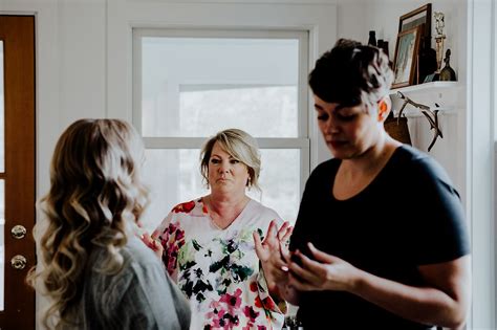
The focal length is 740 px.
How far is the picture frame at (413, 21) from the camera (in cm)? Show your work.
Endpoints: (425, 4), (425, 47)
Real size ≈ 16.2 cm
Size in pixels = 47 − 4 = 43 px
Distance from the camera = focal length × real size / size in pixels = 740 × 16.2 / 43 = 278.8 cm
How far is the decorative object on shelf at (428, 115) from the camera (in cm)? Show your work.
Endpoints: (396, 93), (443, 137)
Real size ≈ 22.3 cm
Size in pixels = √((443 − 396)² + (137 − 93)²) = 64 px
Distance from the camera = focal length × real size / size in pixels = 740 × 22.3 / 64 = 257.8 cm
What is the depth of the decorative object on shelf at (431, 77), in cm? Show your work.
Endpoints: (423, 79), (439, 76)
Real size ≈ 5.5 cm
Size in pixels = √((439 − 423)² + (79 − 76)²) = 16 px
Distance from the camera = focal length × real size / size in pixels = 740 × 5.5 / 16 = 254.4 cm
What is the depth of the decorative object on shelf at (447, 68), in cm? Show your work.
Endpoints: (447, 49), (448, 81)
Real size ≈ 10.7 cm
Size in pixels = √((448 − 447)² + (81 − 49)²) = 32 px
Distance from the camera = focal length × real size / size in pixels = 740 × 10.7 / 32 = 247.4 cm
